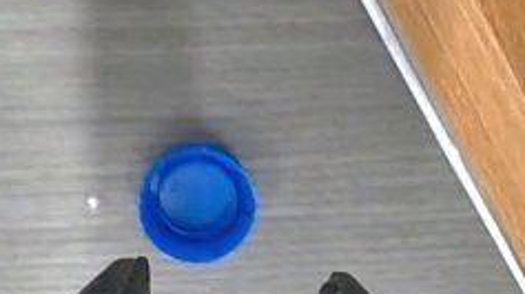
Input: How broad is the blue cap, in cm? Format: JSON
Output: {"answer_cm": 3.1}
